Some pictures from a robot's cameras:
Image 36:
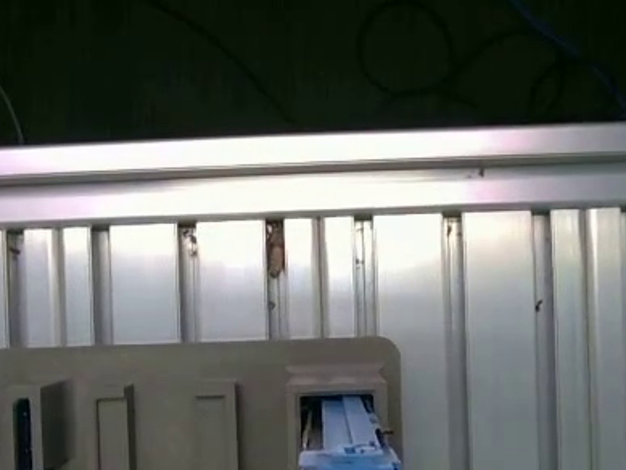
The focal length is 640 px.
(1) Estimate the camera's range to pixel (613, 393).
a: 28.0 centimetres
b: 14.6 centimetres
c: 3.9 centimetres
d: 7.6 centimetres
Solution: a
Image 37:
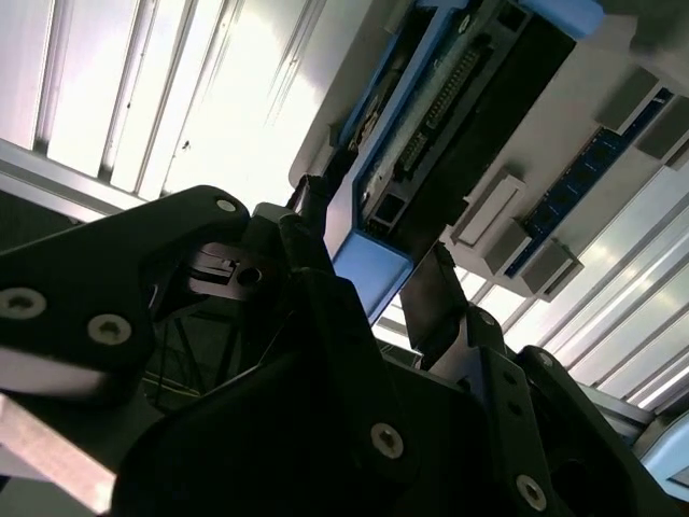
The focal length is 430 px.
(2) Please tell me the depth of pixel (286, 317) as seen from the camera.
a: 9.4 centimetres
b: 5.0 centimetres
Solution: a
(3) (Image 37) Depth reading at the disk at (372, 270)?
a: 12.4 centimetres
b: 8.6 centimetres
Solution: a
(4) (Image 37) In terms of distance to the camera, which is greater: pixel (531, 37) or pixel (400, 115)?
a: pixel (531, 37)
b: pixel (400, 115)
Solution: b
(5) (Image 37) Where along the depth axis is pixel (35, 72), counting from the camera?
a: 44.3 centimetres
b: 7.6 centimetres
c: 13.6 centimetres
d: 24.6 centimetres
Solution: d
